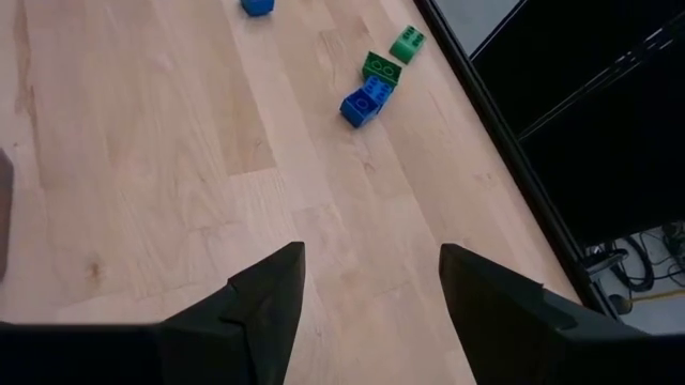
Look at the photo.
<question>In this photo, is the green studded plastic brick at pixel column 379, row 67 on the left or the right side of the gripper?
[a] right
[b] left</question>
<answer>[a] right</answer>
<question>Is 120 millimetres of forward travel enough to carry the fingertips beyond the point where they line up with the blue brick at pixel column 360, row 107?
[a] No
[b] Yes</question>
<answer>[a] No</answer>
